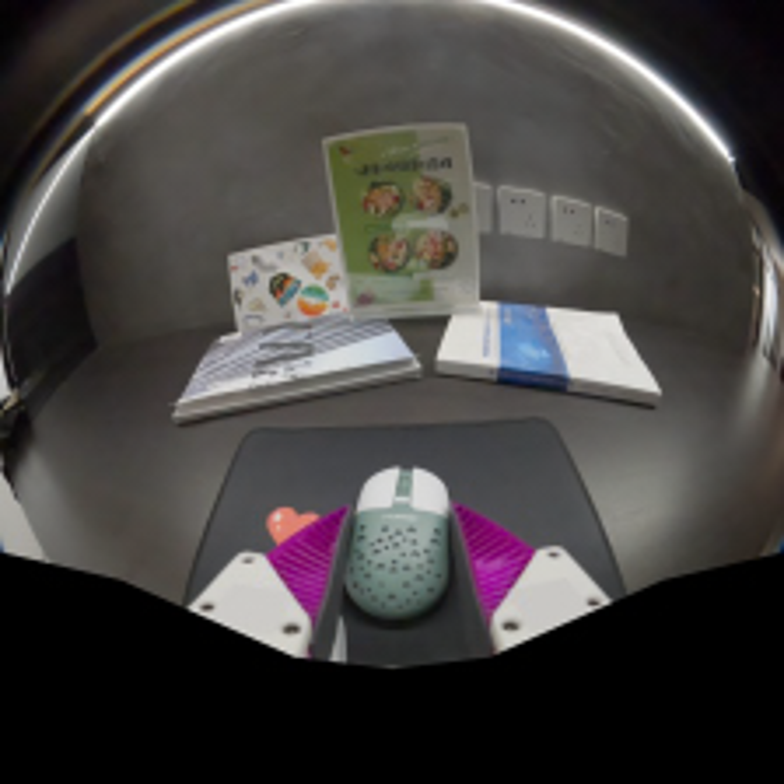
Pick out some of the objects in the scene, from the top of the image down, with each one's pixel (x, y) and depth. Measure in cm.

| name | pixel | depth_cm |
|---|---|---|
| white wall socket | [484, 197] | 42.4 |
| green menu sign | [404, 204] | 38.4 |
| white wall socket | [523, 211] | 42.9 |
| white wall socket | [572, 218] | 42.0 |
| white wall socket | [610, 229] | 41.3 |
| white card with colorful stickers | [302, 278] | 49.4 |
| white and blue book | [498, 341] | 37.1 |
| gray and white book | [292, 362] | 37.8 |
| black mouse pad | [519, 474] | 22.1 |

